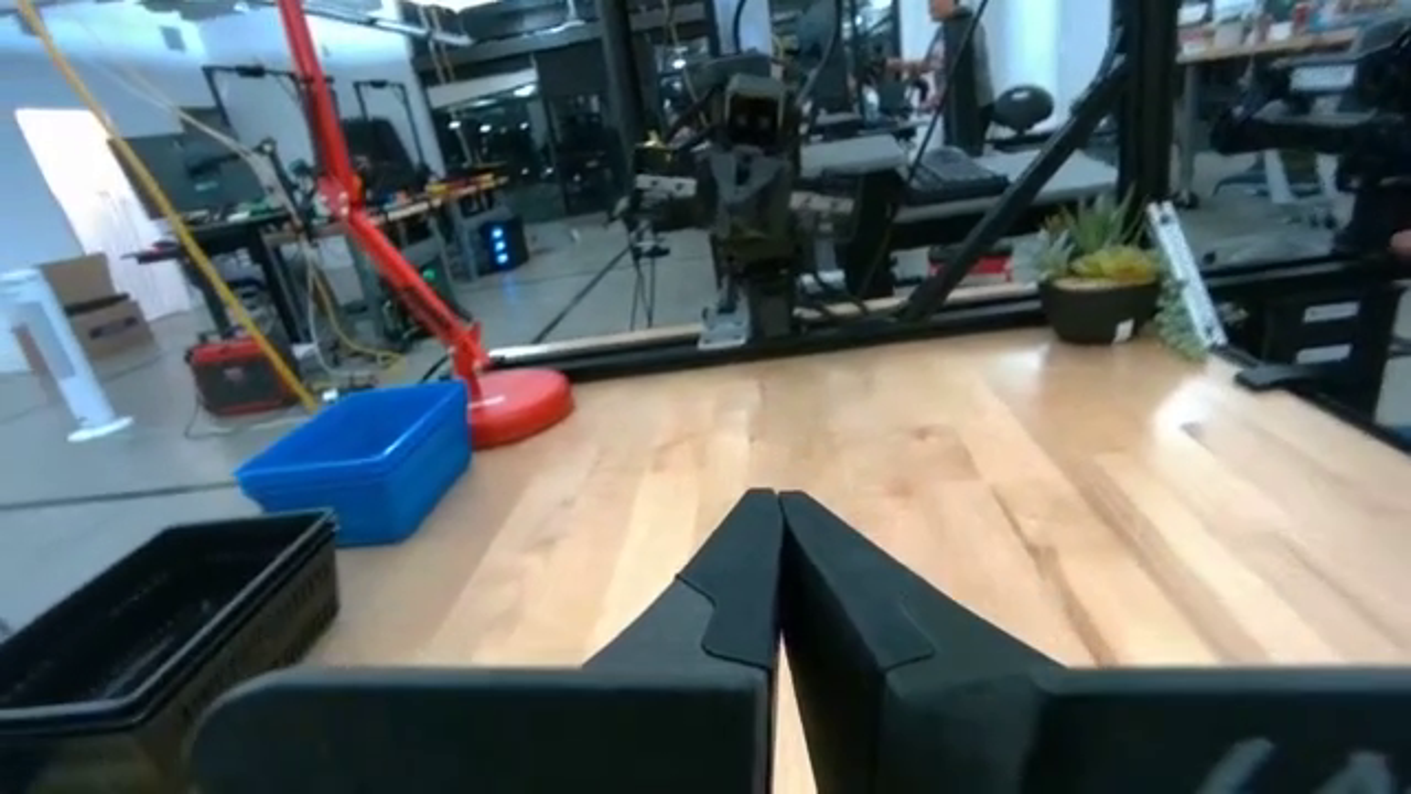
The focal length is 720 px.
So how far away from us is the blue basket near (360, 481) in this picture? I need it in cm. 47.3 cm
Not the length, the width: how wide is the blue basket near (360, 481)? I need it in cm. 16.6 cm
